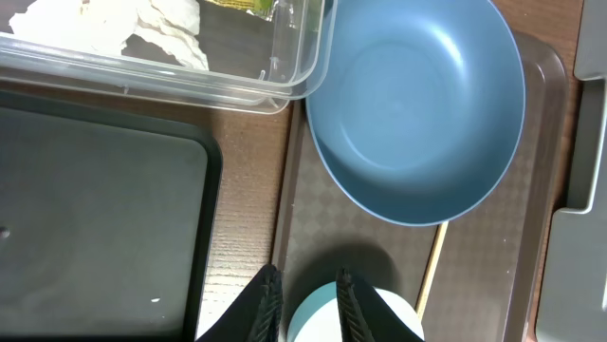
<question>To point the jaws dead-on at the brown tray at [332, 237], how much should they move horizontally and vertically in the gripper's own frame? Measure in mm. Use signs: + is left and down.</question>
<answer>-24, 103</answer>
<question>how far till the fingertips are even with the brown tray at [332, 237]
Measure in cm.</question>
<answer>15.3</answer>
